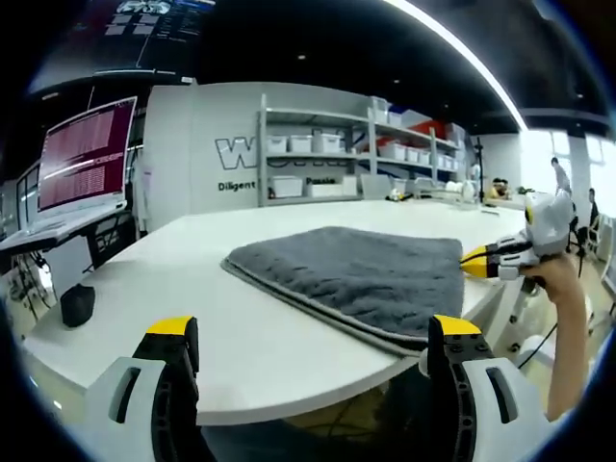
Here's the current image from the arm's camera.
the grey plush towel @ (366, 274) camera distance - 25.4 cm
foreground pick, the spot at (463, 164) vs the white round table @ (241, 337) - The white round table @ (241, 337)
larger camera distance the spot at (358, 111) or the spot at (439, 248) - The spot at (358, 111)
